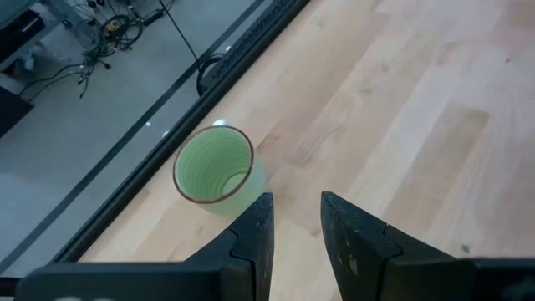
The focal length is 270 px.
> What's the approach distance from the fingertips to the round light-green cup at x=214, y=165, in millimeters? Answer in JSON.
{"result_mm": 208}
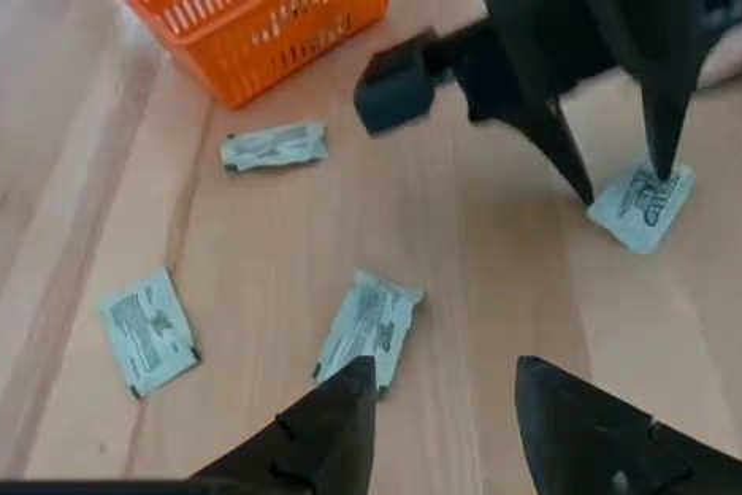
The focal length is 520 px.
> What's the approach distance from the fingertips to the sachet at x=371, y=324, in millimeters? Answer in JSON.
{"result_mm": 110}
